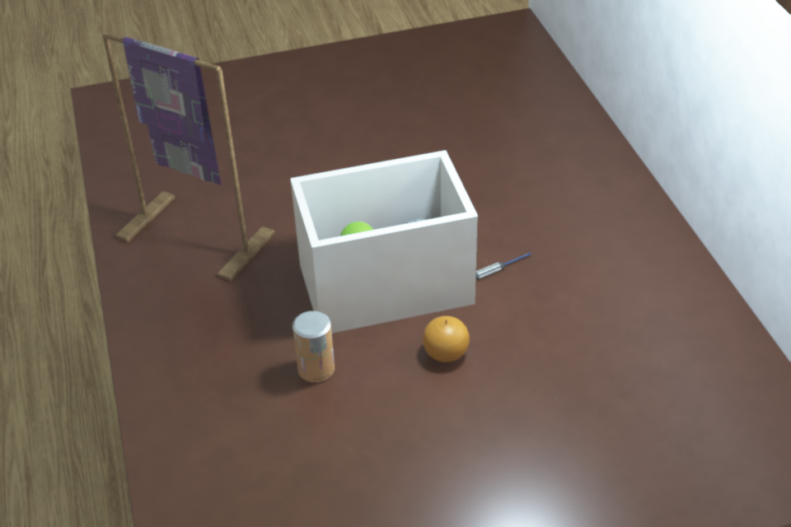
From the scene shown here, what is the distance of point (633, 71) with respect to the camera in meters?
2.484

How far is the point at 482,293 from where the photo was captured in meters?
2.242

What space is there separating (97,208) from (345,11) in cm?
237.2

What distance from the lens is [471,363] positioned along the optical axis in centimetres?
210.9

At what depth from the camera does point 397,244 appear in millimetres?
2069

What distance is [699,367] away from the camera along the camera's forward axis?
2.087 m

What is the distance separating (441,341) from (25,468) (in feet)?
4.720

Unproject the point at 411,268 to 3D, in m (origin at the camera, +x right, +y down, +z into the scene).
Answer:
(0.029, 0.008, 2.116)

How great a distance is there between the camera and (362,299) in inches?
84.11

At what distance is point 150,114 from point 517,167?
80.0 centimetres

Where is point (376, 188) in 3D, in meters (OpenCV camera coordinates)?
(-0.035, -0.143, 2.216)

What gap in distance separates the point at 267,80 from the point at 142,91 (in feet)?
2.184

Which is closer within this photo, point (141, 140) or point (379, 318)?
point (379, 318)

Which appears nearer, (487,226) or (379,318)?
(379,318)

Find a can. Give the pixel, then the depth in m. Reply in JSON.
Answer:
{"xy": [314, 346], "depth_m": 2.017}

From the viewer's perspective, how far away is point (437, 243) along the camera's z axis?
2092mm

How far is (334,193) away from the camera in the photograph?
7.214ft
